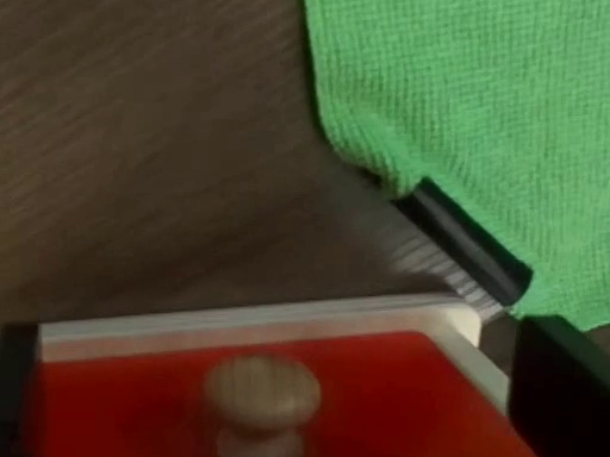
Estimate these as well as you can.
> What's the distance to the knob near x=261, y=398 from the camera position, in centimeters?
Roughly 17.1 centimeters from the viewpoint.
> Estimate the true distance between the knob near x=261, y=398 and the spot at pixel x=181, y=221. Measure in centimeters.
I get 7.1 centimeters.
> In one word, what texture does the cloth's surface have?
Ribbed
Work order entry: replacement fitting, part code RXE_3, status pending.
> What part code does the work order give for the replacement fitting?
The part code given is RXE_3.
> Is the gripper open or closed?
The gripper is open, with its two fingers well apart.
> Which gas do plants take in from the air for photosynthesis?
Carbon dioxide
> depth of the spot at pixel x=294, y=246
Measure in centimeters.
23.9 centimeters.
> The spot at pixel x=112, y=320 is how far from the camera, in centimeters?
About 22.7 centimeters.
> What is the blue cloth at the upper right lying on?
The cloth is green, on a dark surface.
